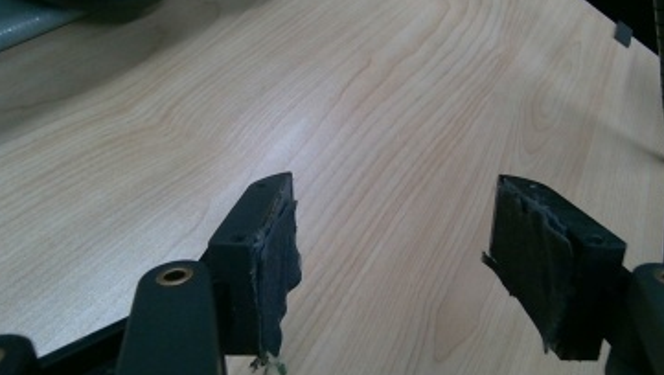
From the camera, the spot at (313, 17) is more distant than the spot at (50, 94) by 0.088 m.
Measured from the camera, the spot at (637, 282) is 0.063 m away.
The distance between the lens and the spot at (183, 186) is 0.189 m.
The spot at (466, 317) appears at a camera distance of 0.201 m.
